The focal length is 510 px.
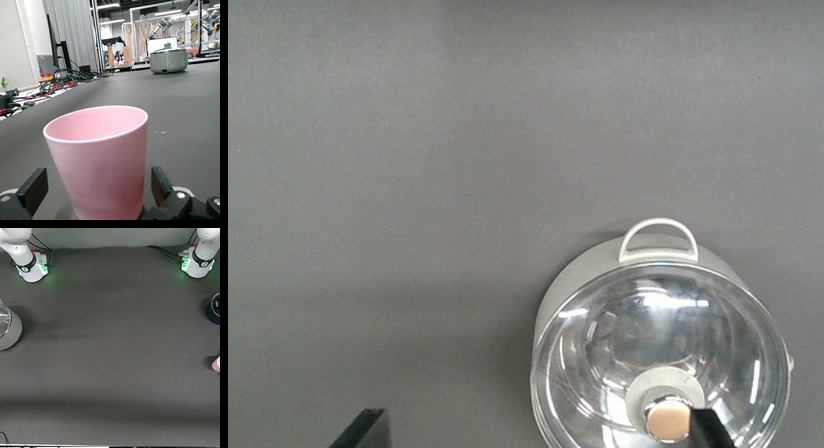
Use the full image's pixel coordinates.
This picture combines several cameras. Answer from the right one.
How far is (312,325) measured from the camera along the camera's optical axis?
618 millimetres

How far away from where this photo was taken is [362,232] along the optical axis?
0.59 m

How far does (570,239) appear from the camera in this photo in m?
0.58

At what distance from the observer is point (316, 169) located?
0.59 m

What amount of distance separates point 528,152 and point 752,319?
28.7 centimetres

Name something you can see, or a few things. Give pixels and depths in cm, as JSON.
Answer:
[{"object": "grey pot", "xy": [661, 376], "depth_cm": 42.0}]

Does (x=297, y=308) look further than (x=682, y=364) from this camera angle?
Yes

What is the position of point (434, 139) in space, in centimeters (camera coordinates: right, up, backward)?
(-9.8, 9.2, -57.1)

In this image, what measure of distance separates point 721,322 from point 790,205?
158mm

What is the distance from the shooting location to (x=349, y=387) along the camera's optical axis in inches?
24.70

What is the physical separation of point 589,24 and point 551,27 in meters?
0.04

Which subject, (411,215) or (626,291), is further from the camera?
(411,215)

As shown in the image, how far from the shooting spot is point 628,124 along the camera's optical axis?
1.810 ft

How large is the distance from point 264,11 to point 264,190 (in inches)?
7.47

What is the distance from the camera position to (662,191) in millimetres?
560

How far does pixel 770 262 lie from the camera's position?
0.56 m

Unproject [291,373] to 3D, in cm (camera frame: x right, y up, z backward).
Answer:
(-28.4, -18.2, -63.0)

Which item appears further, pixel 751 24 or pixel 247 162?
pixel 247 162
